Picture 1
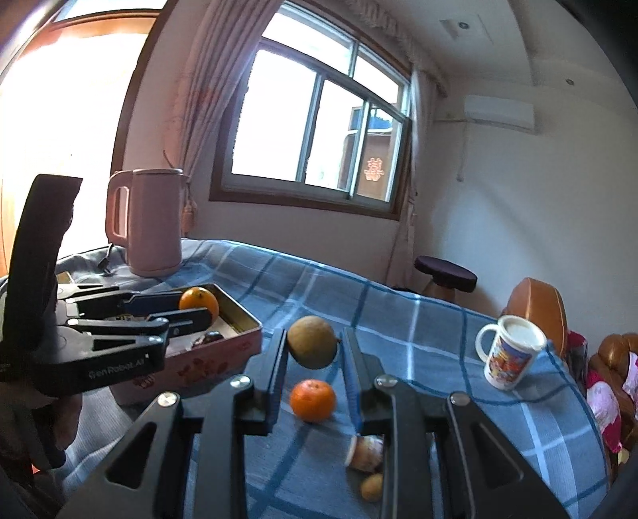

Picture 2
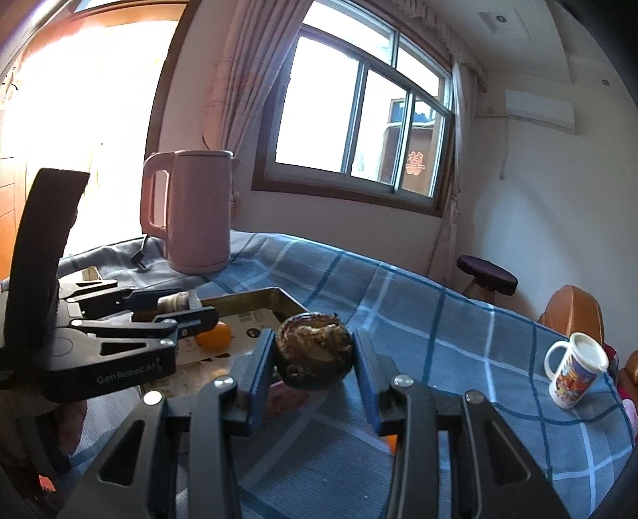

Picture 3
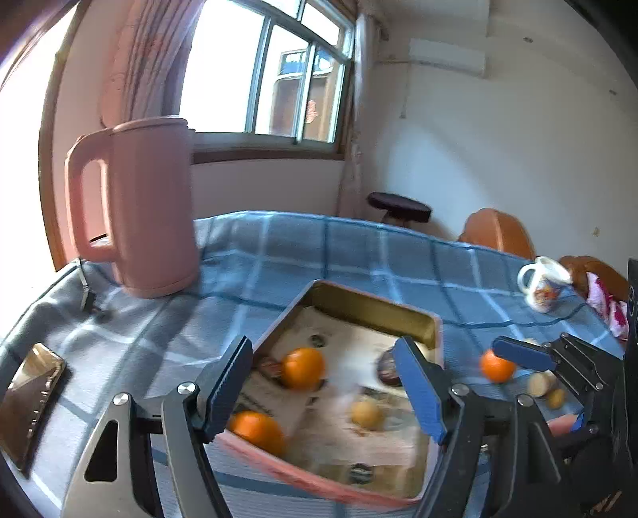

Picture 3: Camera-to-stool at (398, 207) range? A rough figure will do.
~200 centimeters.
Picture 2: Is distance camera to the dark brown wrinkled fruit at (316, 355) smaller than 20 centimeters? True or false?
True.
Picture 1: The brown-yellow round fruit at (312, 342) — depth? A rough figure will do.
~11 centimeters.
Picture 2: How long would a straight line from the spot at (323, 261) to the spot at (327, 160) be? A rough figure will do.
~119 centimeters.
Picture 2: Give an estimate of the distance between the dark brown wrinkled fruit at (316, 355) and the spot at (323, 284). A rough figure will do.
~33 centimeters.
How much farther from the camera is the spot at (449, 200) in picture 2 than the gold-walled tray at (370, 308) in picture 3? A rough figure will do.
180 centimeters.
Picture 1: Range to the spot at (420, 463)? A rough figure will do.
~4 centimeters.
